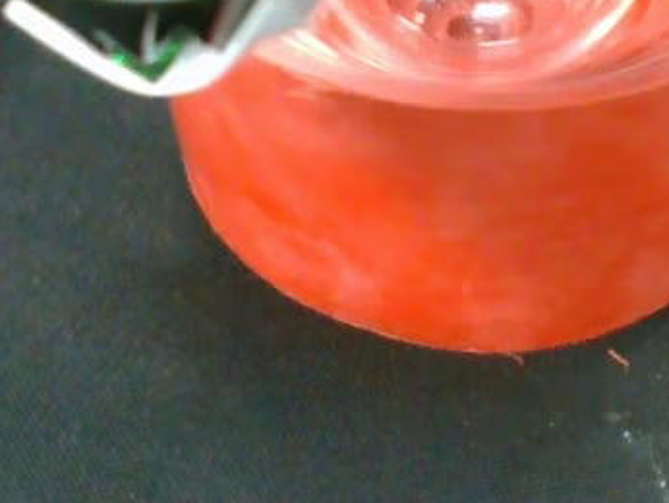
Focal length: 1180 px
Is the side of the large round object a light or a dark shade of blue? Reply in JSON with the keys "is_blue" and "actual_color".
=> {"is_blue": false, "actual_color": "orange-red"}
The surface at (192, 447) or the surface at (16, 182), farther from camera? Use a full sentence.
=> In this photo, of the surface at (192, 447) and the surface at (16, 182), the more distant one is the surface at (16, 182).
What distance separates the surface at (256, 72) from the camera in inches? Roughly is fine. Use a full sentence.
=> The estimated depth of the surface at (256, 72) from the camera is 5 in.
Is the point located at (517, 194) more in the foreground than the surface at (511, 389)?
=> yes
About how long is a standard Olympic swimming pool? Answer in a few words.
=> 50 metres long
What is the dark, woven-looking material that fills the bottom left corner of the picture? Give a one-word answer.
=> Fabric
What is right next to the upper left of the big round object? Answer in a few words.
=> A white curved piece
